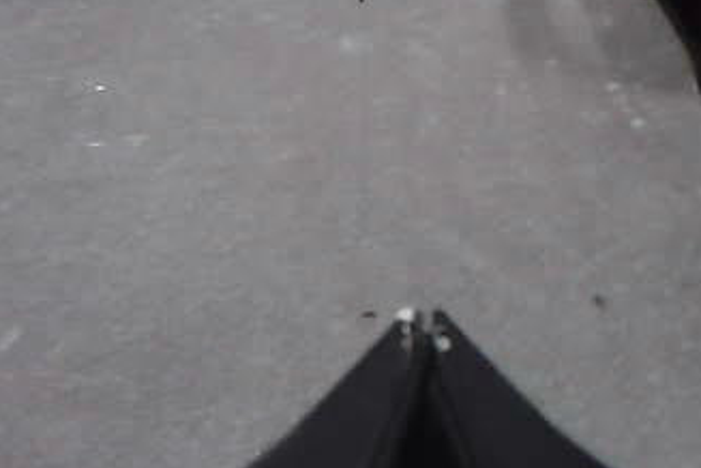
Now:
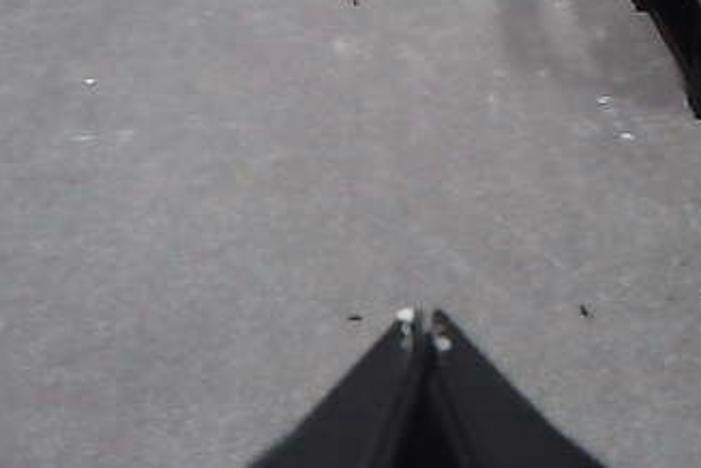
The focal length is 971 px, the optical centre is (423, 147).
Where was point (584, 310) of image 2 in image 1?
[598, 299]
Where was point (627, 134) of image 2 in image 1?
[637, 120]
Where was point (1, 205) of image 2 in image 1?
[15, 214]
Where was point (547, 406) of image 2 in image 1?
[563, 396]
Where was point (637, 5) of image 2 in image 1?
out of view
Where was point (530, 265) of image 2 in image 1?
[542, 255]
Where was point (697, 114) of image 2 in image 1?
out of view
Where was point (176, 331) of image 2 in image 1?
[192, 333]
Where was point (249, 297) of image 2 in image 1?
[263, 297]
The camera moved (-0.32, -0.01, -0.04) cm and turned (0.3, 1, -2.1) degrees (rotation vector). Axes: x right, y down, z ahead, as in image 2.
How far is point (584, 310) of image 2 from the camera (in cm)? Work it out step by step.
In image 1: (598, 299)
Lens distortion: small
Corrected for the turn = (598, 299) rotated by (-0.3, -1, 2.1) degrees = (575, 310)
Disparity in x = 575 − 584 = -9 px, too small to triangulate
Depth ≈ 30.6 cm
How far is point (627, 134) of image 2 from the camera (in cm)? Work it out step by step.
In image 1: (637, 120)
Lens distortion: small
Corrected for the turn = (637, 120) rotated by (-0.3, -1, 2.1) degrees = (620, 133)
Disparity in x = 620 − 627 = -7 px, too small to triangulate
Depth ≈ 38.8 cm
